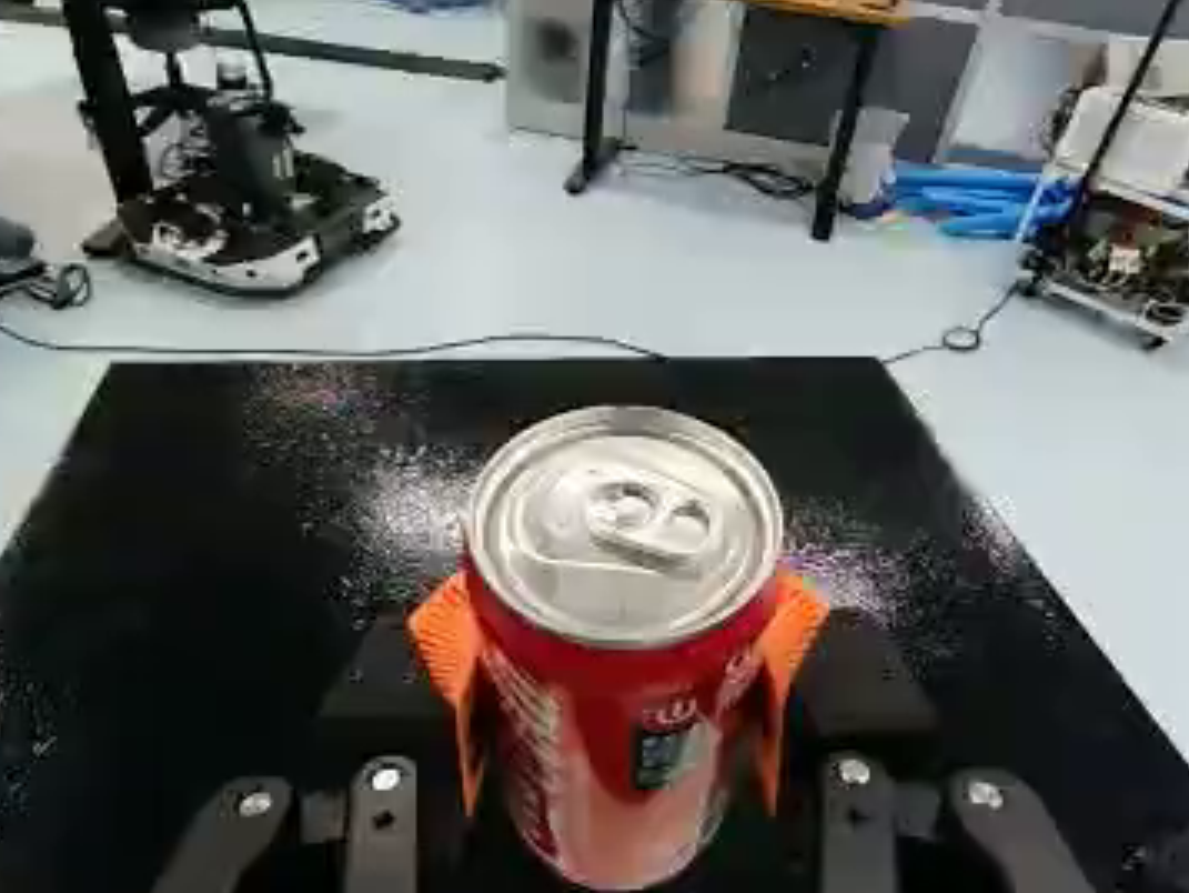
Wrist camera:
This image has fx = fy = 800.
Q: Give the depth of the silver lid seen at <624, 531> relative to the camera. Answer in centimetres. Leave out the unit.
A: 13.9
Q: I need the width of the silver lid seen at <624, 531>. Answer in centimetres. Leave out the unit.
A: 5.4
